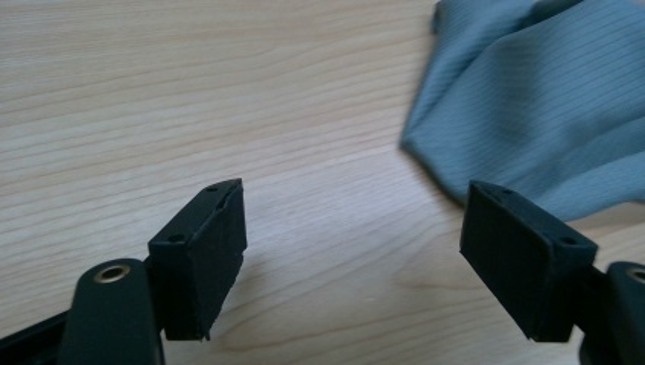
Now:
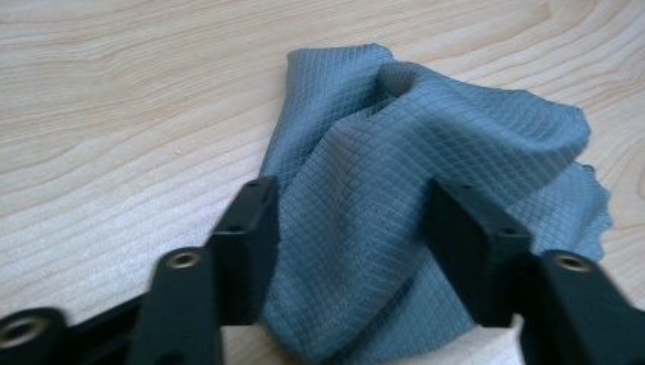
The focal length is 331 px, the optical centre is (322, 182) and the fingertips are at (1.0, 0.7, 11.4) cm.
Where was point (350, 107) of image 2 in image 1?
[505, 30]
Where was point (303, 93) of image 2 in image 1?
[459, 24]
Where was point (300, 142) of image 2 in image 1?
[458, 57]
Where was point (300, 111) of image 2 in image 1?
[457, 36]
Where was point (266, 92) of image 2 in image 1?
[415, 31]
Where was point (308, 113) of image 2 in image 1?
[466, 37]
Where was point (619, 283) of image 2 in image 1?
out of view
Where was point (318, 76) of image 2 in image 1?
[475, 10]
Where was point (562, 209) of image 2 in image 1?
out of view
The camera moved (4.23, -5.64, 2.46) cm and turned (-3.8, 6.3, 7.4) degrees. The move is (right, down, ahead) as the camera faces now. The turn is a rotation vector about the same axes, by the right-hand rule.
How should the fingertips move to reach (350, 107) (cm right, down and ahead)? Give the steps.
Match in image 1: (505, 30)
Lens distortion: small
Corrected for the turn = (505, 30) rotated by (3.8, -6.3, -7.4) degrees = (444, -9)
Shift in y = -9 − 107 = -116 px
Pixels from centre = -9 − 182 = -191 px
Depth = (focal length × move down − pixels from centre × move ahead) ÷ shift = (331 × (-5.64) − (-191) × 2.46) ÷ (-116) = (-1866.84 − (-469.86)) ÷ (-116) = -1396.98 ÷ (-116) = 12.0 cm
Right of the camera = (x − centre x) × depth ÷ focal length = (350 − 322) × 12.0 ÷ 331 = 1.0 cm
Down from the camera = (y − centre y) × depth ÷ focal length = (107 − 182) × 12.0 ÷ 331 = -2.7 cm
Offset = (right, down, depth) − fingertips = (1.0, -2.7, 12.0) − (1.0, 0.7, 11.4) = (0.0, -3.4, 0.6) cm
Between the fingers? no
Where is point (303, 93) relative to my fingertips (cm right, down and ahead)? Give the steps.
Match in image 1: (459, 24)
Lens distortion: small
Corrected for the turn = (459, 24) rotated by (3.8, -6.3, -7.4) degrees = (400, -12)
Shift in y = -12 − 93 = -105 px
Pixels from centre = -12 − 182 = -194 px
Depth = (focal length × move down − pixels from centre × move ahead) ÷ shift = (331 × (-5.64) − (-194) × 2.46) ÷ (-105) = (-1866.84 − (-477.24)) ÷ (-105) = -1389.6 ÷ (-105) = 13.2 cm
Right of the camera = (x − centre x) × depth ÷ focal length = (303 − 322) × 13.2 ÷ 331 = -0.8 cm
Down from the camera = (y − centre y) × depth ÷ focal length = (93 − 182) × 13.2 ÷ 331 = -3.5 cm
Offset = (right, down, depth) − fingertips = (-0.8, -3.5, 13.2) − (1.0, 0.7, 11.4) = (-1.8, -4.2, 1.8) cm
Between the fingers? no
